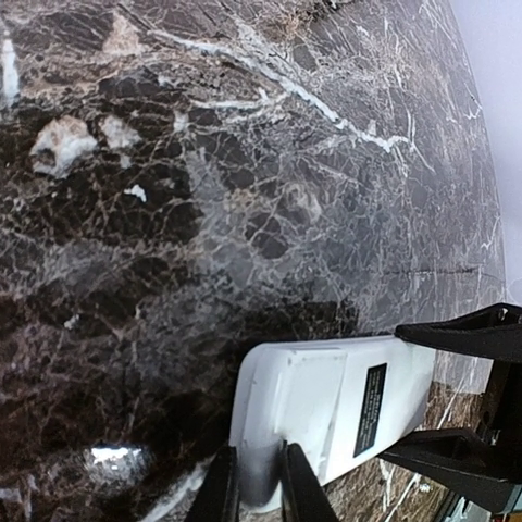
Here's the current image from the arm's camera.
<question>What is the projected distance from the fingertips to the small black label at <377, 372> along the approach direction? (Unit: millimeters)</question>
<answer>43 millimeters</answer>
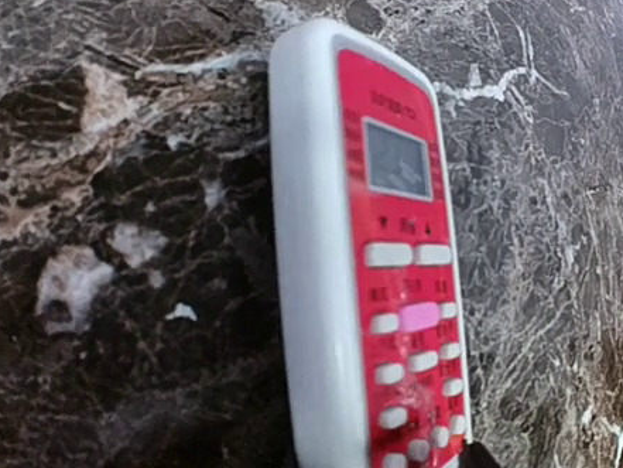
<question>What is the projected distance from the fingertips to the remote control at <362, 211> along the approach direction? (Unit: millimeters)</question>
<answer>24 millimeters</answer>
